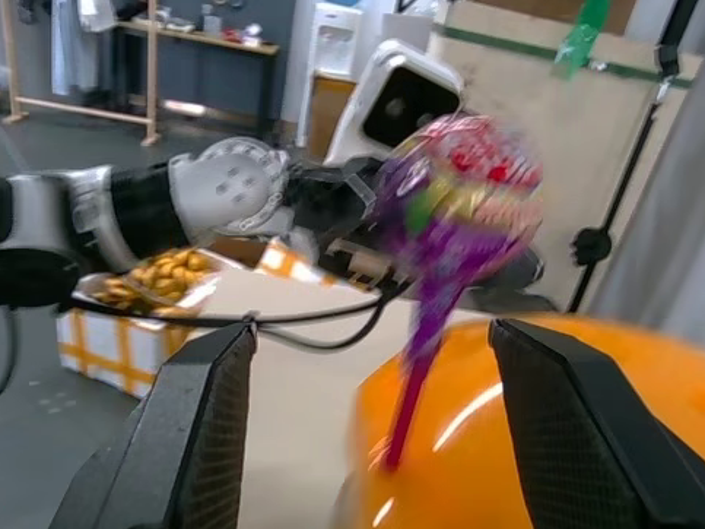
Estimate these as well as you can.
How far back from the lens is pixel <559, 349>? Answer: Estimated at 0.08m.
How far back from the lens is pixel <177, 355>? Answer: Estimated at 0.08m.
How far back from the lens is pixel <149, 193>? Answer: Estimated at 0.35m.
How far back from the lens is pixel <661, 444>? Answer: Estimated at 0.06m.
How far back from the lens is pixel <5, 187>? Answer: Estimated at 0.32m.
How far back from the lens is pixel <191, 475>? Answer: Estimated at 0.06m.
